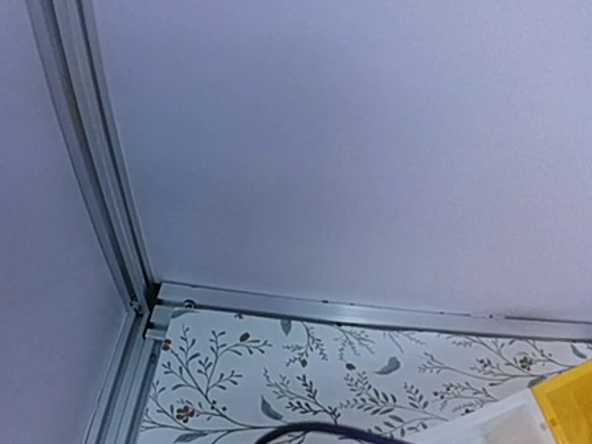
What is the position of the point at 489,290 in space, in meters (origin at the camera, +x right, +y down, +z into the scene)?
(0.203, 0.070, 0.440)

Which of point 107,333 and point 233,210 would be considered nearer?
point 233,210

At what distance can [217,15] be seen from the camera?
0.855 ft

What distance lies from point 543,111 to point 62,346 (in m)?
0.413

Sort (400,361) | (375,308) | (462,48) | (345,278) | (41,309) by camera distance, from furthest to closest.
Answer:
1. (375,308)
2. (345,278)
3. (400,361)
4. (41,309)
5. (462,48)

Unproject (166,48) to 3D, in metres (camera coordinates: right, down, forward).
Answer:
(-0.085, -0.117, 0.279)

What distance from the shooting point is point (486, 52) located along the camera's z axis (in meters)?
0.265

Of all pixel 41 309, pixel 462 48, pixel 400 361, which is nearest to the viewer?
pixel 462 48

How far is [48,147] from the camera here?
28.2 centimetres

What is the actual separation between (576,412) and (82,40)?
0.540 metres

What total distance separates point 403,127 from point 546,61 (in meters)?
0.114

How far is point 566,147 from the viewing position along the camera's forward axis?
0.308 meters

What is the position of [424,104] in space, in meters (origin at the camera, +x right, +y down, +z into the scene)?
(0.090, -0.081, 0.298)

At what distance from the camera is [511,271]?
415 mm

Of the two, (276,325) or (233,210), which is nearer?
(233,210)

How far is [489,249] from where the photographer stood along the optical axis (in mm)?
396

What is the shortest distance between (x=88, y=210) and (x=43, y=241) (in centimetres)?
7.2

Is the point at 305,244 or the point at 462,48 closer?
the point at 462,48

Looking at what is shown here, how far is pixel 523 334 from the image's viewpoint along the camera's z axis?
45.9cm

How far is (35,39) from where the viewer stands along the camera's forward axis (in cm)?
24.0

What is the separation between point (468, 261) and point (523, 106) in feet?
0.558

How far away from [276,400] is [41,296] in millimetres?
216

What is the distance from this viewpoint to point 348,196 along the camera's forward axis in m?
0.366
